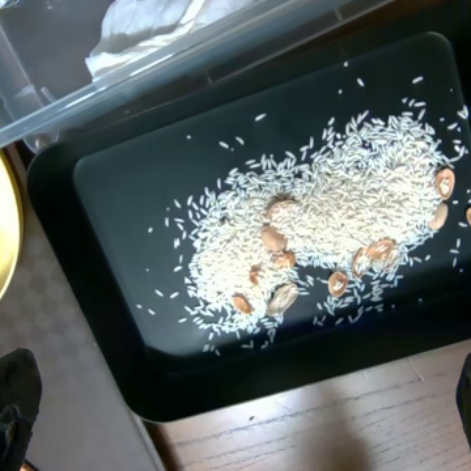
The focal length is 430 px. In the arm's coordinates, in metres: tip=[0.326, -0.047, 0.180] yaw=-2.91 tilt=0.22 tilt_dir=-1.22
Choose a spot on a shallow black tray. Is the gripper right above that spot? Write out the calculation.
Shallow black tray: at (109, 177)
Spot straight below the gripper: (252, 227)
Gap right in the picture ≈ -0.093 m
Gap up in the picture ≈ 0.031 m
Picture right, in the arm's axes = (cos(yaw), sin(yaw)) = (cos(-2.91), sin(-2.91)) = (-0.973, -0.230)
Picture up, in the arm's axes = (-sin(yaw), cos(yaw)) = (0.230, -0.973)
Move = gap right * picture right + gap up * picture up = -0.093 * (-0.973, -0.230) + 0.031 * (0.230, -0.973) = (0.098, -0.009) m
New position = tip + move = (0.326, -0.047) + (0.098, -0.009) = (0.424, -0.056) m
Length of the move = sqrt(0.098^2 + (-0.009)^2) = 0.098 m
Lined up (within 0.02 m)? 0.098 >= 0.02, so no
